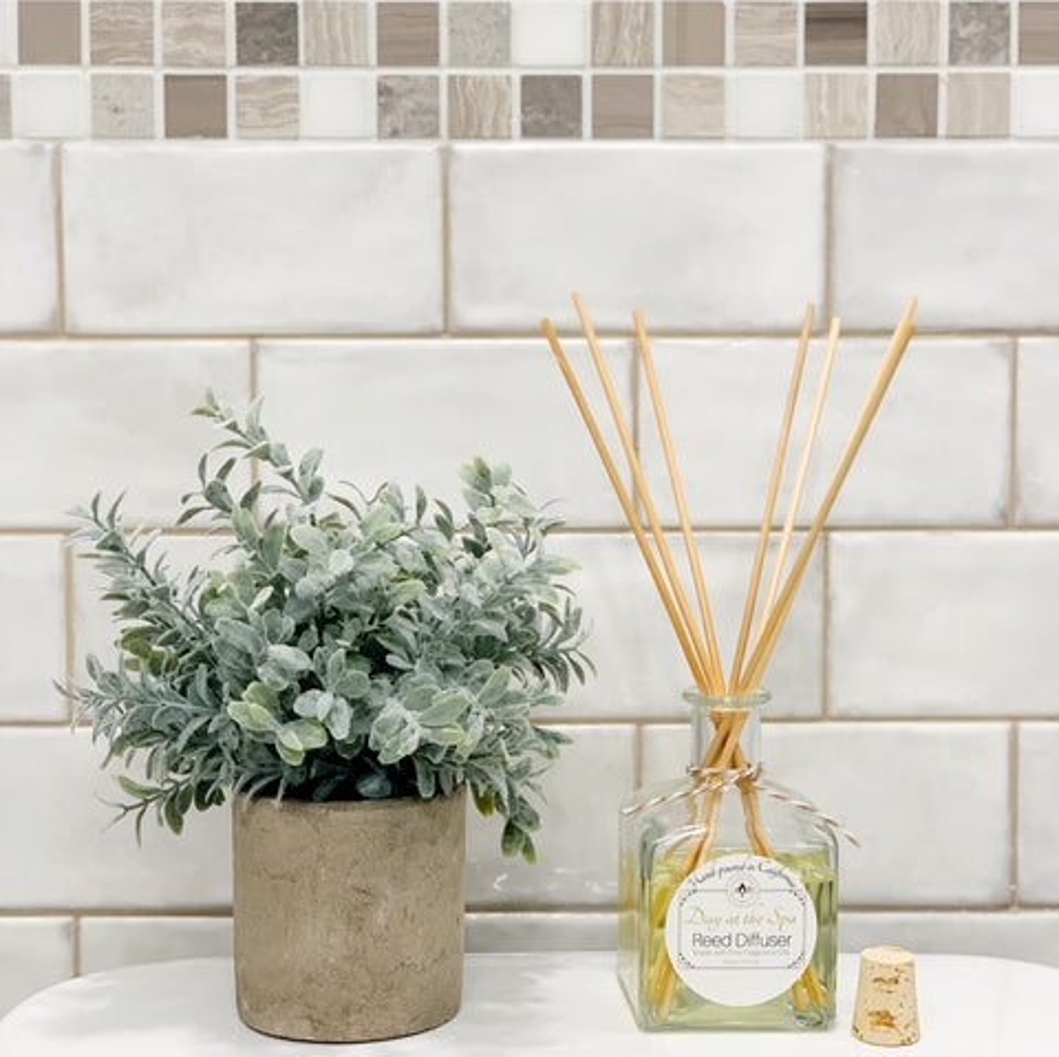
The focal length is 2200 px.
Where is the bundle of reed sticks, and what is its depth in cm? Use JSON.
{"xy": [773, 599], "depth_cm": 76.3}
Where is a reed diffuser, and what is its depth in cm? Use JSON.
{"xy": [726, 817], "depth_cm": 74.2}
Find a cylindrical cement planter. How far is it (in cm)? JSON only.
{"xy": [349, 916], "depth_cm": 70.7}
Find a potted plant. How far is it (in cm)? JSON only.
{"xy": [336, 713], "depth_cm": 68.2}
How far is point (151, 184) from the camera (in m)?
0.815
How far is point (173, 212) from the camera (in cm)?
81.6
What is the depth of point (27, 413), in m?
0.819
